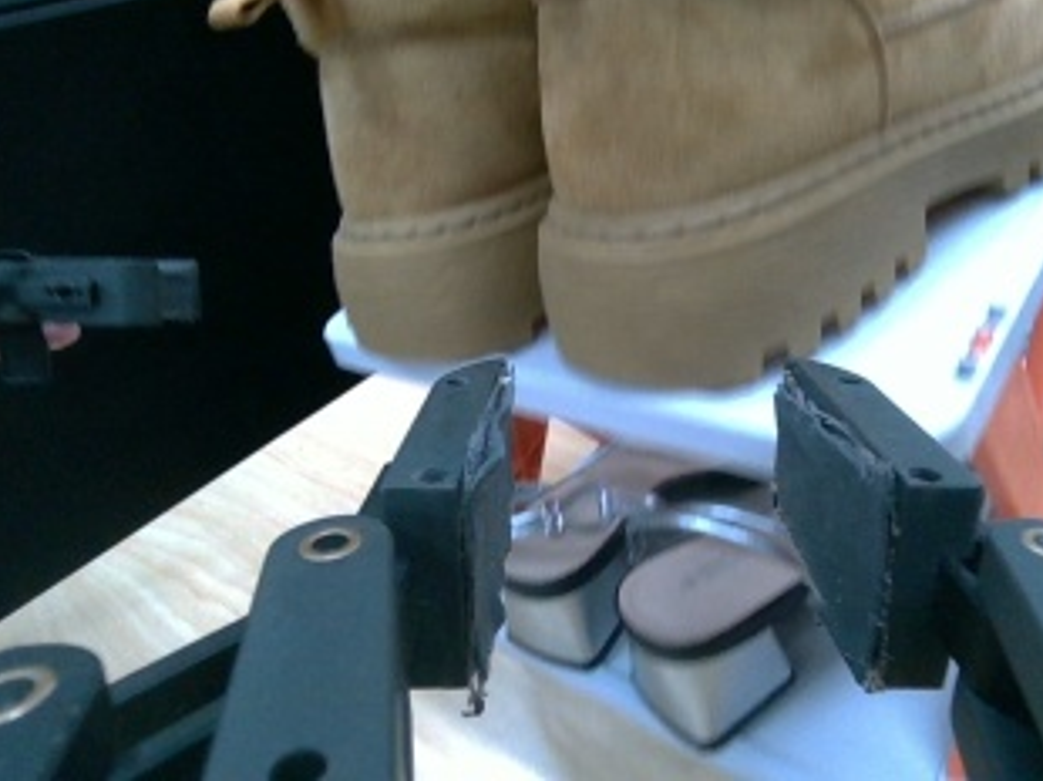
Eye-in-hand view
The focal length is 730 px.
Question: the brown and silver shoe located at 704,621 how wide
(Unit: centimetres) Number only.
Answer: 7.9

